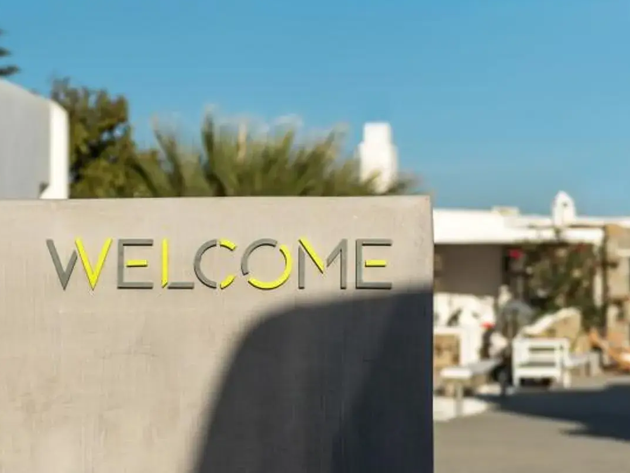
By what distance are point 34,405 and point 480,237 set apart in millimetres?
25281

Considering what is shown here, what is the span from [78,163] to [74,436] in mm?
33831

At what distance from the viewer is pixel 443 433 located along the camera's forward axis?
1696 cm

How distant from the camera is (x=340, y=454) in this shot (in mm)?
5042

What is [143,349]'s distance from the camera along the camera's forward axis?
514cm

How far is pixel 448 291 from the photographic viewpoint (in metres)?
32.4

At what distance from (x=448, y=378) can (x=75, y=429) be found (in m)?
14.4

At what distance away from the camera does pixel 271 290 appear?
16.7 feet

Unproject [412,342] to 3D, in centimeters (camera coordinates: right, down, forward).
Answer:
(28, 31, 502)

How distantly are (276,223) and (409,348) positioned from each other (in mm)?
527

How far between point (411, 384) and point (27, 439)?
1.15m

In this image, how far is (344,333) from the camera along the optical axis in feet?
16.6

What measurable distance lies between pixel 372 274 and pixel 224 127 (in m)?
13.2

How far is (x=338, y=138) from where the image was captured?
18392mm

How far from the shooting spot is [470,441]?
16217 millimetres

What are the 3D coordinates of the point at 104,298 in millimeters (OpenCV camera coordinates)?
(-626, 185, 5150)

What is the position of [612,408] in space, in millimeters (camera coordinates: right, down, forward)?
(3550, 2061, 21138)

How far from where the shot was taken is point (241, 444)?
5090 millimetres
